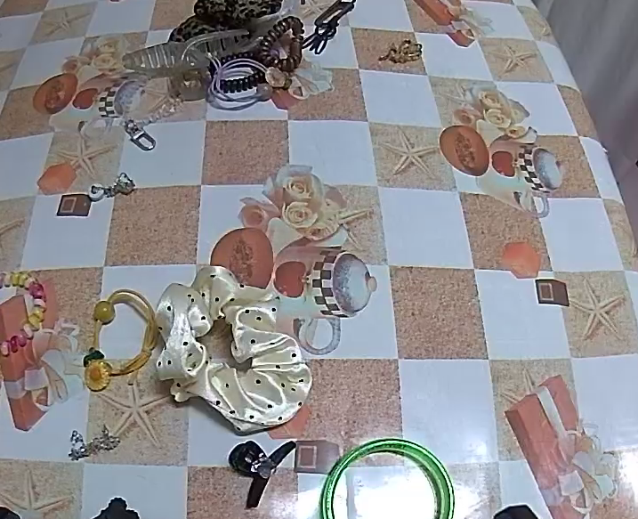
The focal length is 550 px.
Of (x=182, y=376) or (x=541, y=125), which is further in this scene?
(x=541, y=125)

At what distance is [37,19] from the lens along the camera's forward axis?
0.497 m

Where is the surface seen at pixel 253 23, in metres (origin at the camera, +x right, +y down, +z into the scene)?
(-0.052, -0.210, 0.452)

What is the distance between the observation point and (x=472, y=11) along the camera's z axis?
53.3 cm

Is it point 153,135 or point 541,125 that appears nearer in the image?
point 153,135

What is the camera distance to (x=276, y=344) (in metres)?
0.312

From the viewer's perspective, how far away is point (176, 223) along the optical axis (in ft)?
1.235

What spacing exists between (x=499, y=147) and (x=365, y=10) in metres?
0.205

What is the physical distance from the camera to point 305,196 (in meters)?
0.396

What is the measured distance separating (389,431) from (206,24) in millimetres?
378

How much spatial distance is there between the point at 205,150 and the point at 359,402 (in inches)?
8.74

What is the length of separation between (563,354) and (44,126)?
0.442m

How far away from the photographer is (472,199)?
0.410 m

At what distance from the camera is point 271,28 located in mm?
450

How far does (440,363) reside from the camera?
342mm

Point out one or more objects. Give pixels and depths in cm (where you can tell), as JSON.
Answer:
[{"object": "green bangle", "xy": [390, 500]}, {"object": "yellow hair tie", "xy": [118, 342]}, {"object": "colourful bead bracelet", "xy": [0, 315]}, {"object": "checkered orange-and-white cloth", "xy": [455, 318], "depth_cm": 35.9}, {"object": "cream dotted scrunchie", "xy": [233, 359], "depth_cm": 32.0}]

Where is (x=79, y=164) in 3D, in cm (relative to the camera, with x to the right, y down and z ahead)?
(-18.4, -8.0, 39.8)
